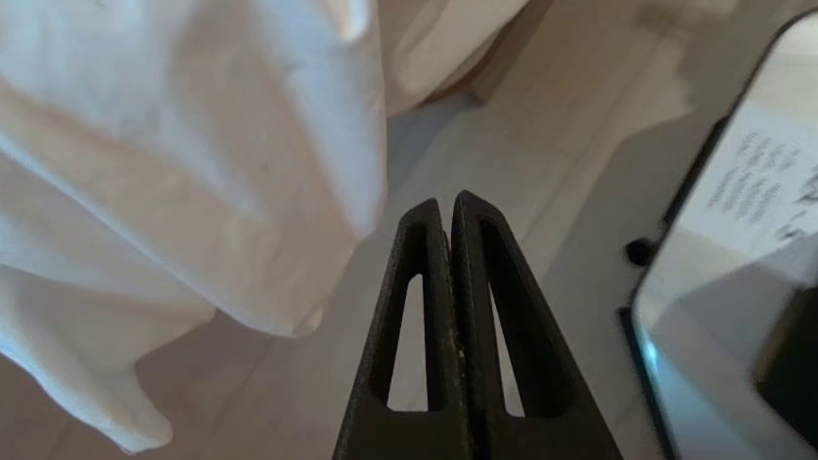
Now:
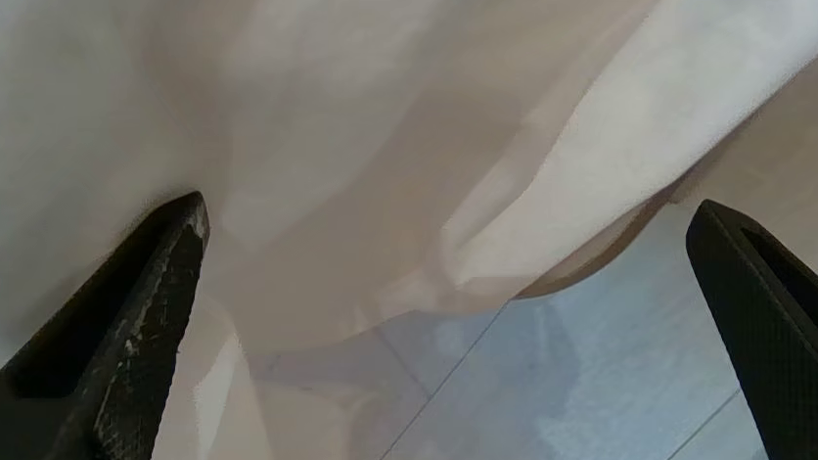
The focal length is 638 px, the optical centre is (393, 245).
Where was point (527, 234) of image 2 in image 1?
[443, 44]
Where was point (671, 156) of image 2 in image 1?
out of view
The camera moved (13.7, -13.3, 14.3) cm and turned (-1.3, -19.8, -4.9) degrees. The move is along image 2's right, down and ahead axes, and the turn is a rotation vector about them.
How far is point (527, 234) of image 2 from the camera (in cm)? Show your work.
Same point in image 1: (443, 44)
Lens distortion: small
Without the rotation = (443, 44) rotated by (1.3, 19.8, 4.9) degrees = (702, 23)
Shift in y = 23 - 234 = -211 px
Pixels from centre = 23 - 245 = -222 px
Depth = (focal length * move down - pixels from centre * move ahead) / shift = (638 * (-13.3) - (-222) * 14.3) / (-211) = (-8485.4 - (-3174.6)) / (-211) = -5310.8 / (-211) = 25.2 cm
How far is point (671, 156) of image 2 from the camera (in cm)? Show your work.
Same point in image 1: out of view, so can't triangulate
Estimated depth ~ 23.6 cm
